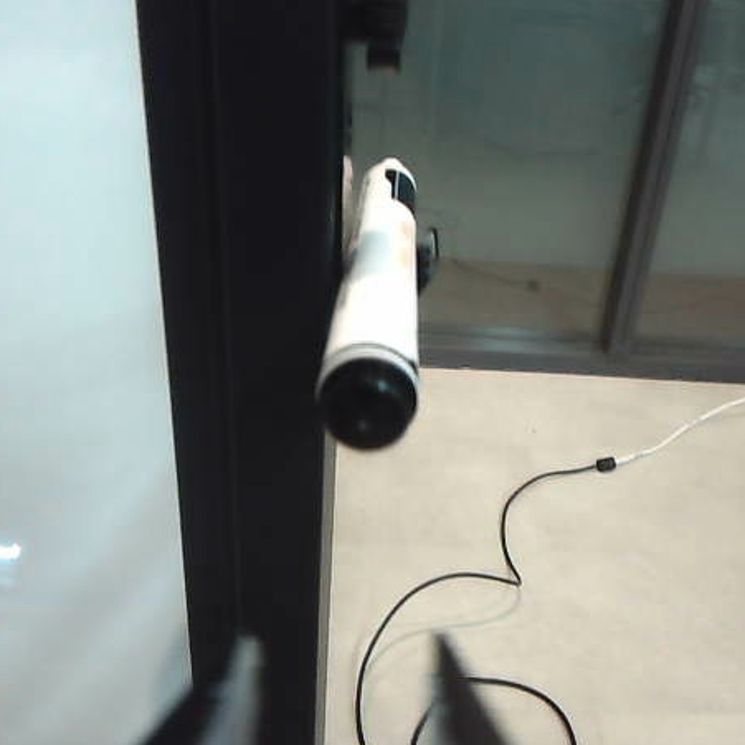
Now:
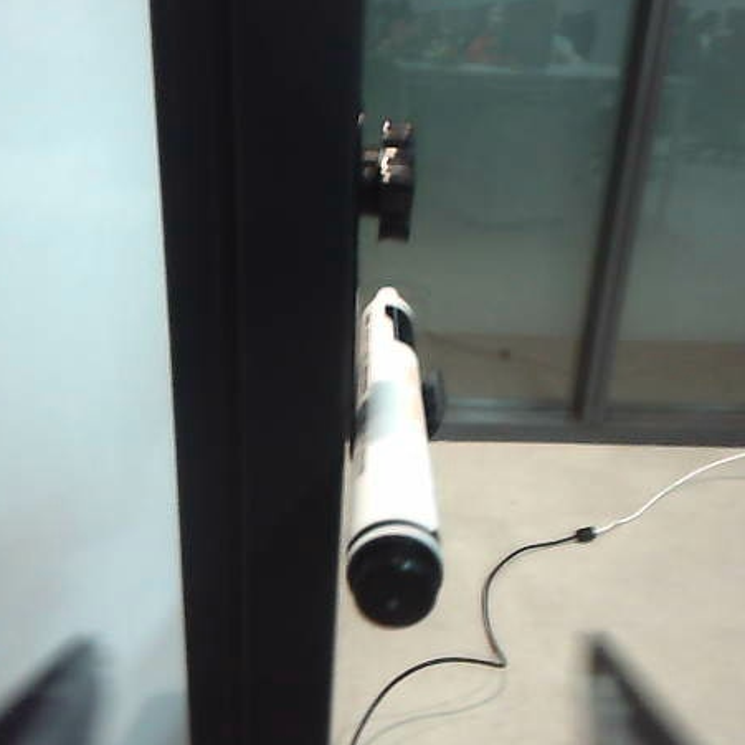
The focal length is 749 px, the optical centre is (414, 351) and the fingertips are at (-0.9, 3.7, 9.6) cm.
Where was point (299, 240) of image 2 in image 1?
[280, 62]
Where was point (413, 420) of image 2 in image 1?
[403, 265]
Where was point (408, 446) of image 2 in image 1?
[394, 286]
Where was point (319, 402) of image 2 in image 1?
[304, 243]
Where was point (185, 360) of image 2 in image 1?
[170, 216]
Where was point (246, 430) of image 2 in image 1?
[230, 275]
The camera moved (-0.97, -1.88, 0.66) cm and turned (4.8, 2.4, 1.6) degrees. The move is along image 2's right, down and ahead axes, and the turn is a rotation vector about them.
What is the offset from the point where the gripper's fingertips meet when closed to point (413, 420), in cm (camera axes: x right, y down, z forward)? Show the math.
In image 1: (403, 265)
Lens distortion: small
Corrected for the turn = (403, 265) rotated by (-4.8, -2.4, -1.6) degrees = (370, 329)
Shift in y = 329 − 420 = -91 px
Pixels from centre = 329 − 351 = -22 px
Depth = (focal length × move down − pixels from centre × move ahead) / shift = (749 × (-1.88) − (-22) × 0.66) / (-91) = (-1408.12 − (-14.52)) / (-91) = -1393.6 / (-91) = 15.3 cm
Right of the camera = (x − centre x) × depth / focal length = (413 − 414) × 15.3 / 749 = 0.0 cm
Down from the camera = (y − centre y) × depth / focal length = (420 − 351) × 15.3 / 749 = 1.4 cm
Offset = (right, down, depth) − fingertips = (0.0, 1.4, 15.3) − (-0.9, 3.7, 9.6) = (0.9, -2.3, 5.7) cm
Is that point where the fingertips would close? no
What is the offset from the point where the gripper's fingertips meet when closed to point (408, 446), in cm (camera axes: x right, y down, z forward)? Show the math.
In image 1: (394, 286)
Lens distortion: small
Corrected for the turn = (394, 286) rotated by (-4.8, -2.4, -1.6) degrees = (362, 350)
Shift in y = 350 − 446 = -96 px
Pixels from centre = 350 − 351 = -1 px
Depth = (focal length × move down − pixels from centre × move ahead) / shift = (749 × (-1.88) − (-1) × 0.66) / (-96) = (-1408.12 − (-0.66)) / (-96) = -1407.46 / (-96) = 14.7 cm
Right of the camera = (x − centre x) × depth / focal length = (408 − 414) × 14.7 / 749 = -0.1 cm
Down from the camera = (y − centre y) × depth / focal length = (446 − 351) × 14.7 / 749 = 1.9 cm
Offset = (right, down, depth) − fingertips = (-0.1, 1.9, 14.7) − (-0.9, 3.7, 9.6) = (0.8, -1.8, 5.1) cm
Is that point where the fingertips would close? no
